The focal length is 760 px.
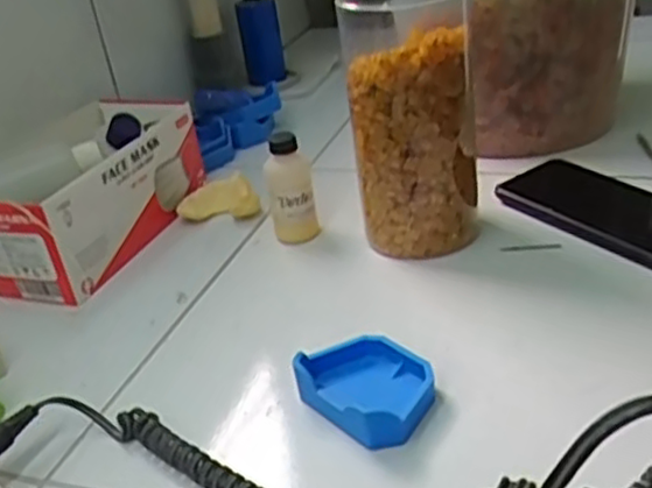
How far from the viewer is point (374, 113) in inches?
20.21

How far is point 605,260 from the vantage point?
1.750ft

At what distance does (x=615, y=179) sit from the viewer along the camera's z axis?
0.615 metres

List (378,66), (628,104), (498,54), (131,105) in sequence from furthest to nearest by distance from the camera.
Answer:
(628,104)
(131,105)
(498,54)
(378,66)

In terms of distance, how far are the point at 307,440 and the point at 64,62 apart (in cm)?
52.0

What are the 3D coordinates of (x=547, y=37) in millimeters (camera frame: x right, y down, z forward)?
(192, -179, 660)

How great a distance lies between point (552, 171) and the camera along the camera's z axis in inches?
25.40

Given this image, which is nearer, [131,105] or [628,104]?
[131,105]

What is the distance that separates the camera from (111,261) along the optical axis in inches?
23.47

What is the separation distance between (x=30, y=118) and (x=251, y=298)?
363 millimetres

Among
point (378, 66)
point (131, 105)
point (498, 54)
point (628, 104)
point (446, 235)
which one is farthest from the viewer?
point (628, 104)

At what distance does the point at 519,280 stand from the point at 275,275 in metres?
0.177

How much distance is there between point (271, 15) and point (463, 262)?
50.3 cm

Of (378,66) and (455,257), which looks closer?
(378,66)

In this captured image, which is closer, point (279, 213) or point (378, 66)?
point (378, 66)

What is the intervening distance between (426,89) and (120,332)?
0.273 m

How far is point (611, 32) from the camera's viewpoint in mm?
662

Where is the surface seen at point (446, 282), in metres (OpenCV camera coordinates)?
(0.084, 0.027, 0.533)

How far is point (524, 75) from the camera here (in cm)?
65.9

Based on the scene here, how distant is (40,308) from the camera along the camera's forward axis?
22.78 inches

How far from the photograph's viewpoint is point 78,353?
0.539m

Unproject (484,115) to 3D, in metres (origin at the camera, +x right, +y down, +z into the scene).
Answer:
(0.143, -0.115, 0.685)

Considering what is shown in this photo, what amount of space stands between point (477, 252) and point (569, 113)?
0.732 feet
